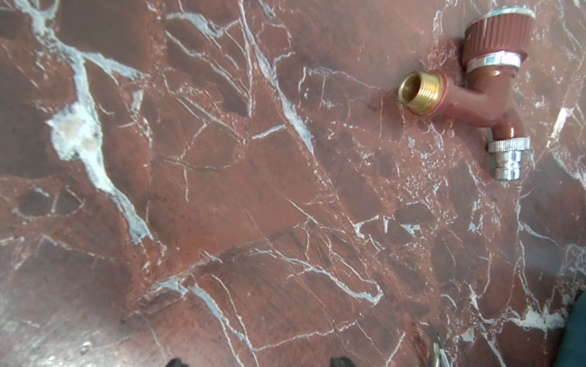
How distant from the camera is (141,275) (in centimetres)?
13.4

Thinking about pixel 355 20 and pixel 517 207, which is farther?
pixel 517 207

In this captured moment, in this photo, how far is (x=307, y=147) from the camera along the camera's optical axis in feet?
0.594

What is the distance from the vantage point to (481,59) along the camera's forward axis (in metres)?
0.225

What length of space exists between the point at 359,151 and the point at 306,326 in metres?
0.107

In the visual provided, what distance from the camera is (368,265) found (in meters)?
0.194

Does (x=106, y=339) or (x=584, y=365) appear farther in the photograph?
(x=584, y=365)

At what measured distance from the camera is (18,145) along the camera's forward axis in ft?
0.380

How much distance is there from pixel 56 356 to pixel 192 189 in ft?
0.306

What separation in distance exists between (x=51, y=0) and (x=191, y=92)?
0.071 meters

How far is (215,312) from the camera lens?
0.148 metres

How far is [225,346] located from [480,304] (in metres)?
0.199

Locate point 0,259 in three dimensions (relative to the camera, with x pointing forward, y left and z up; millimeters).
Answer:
(109, 125, -30)

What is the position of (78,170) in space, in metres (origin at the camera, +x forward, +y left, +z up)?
(0.126, 0.100, 0.006)

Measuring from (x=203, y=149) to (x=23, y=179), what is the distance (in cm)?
8.1

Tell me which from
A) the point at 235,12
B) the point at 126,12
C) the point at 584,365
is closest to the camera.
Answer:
the point at 126,12

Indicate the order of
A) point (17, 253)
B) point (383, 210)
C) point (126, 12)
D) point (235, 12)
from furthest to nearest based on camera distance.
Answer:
point (383, 210) > point (235, 12) > point (126, 12) > point (17, 253)

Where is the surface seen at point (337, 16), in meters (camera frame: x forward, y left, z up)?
(0.198, -0.027, 0.099)

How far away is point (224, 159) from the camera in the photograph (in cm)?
15.7

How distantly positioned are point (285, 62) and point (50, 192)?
5.43 inches

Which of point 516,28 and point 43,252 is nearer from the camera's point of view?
point 43,252

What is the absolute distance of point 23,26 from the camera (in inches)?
4.76

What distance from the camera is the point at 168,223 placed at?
0.464 feet
